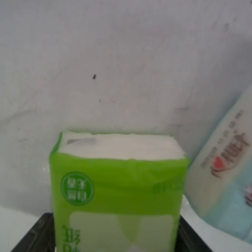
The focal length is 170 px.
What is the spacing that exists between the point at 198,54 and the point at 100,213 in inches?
2.74

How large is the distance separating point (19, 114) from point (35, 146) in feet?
0.053

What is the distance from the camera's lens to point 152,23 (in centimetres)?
6.8

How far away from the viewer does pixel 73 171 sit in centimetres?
6.0

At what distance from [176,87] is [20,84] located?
67mm

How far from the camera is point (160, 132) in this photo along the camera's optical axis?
84mm

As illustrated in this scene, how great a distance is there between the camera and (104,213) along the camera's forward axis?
0.066 m

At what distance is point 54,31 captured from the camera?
64 millimetres

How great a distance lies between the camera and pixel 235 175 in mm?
75

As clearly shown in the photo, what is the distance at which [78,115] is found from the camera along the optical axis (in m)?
0.077

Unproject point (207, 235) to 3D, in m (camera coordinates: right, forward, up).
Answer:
(0.045, 0.110, -0.058)

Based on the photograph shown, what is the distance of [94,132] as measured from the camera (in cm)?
8.0

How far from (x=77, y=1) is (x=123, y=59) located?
0.086 feet

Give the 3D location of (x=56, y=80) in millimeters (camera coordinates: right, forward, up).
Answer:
(-29, 70, 18)
